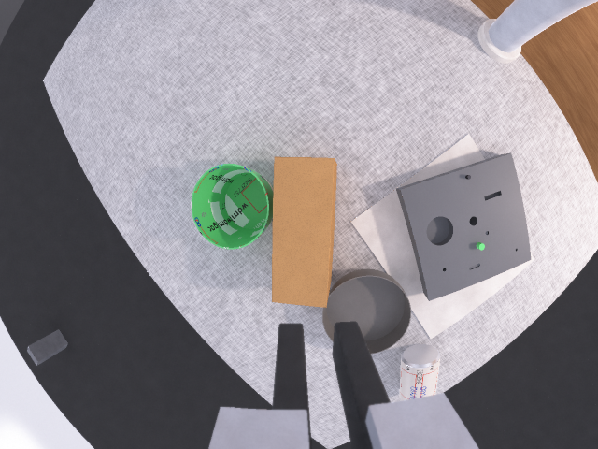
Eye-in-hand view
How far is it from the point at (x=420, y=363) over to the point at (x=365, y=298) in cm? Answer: 15.4 centimeters.
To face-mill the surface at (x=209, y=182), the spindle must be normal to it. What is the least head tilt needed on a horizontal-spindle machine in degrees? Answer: 6 deg.
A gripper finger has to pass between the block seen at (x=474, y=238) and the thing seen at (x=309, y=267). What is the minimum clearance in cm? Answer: 9.9 centimeters.
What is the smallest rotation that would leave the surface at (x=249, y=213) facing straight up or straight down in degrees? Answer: 0 deg.
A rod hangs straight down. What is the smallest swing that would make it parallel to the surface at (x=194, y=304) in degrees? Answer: 90 deg.
